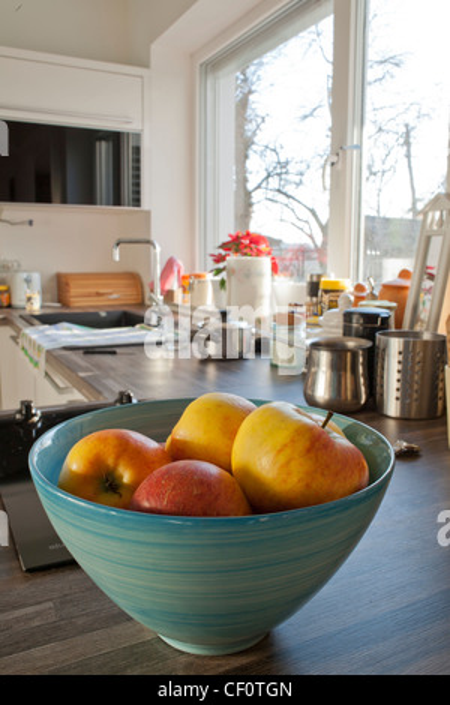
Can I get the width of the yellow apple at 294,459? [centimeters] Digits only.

7.2

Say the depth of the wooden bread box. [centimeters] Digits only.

389.9

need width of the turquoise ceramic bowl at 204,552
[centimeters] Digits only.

20.1

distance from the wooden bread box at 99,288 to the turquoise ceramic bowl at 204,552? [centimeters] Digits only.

333.4

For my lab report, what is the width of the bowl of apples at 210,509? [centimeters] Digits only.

23.5

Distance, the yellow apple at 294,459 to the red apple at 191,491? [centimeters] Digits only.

7.7

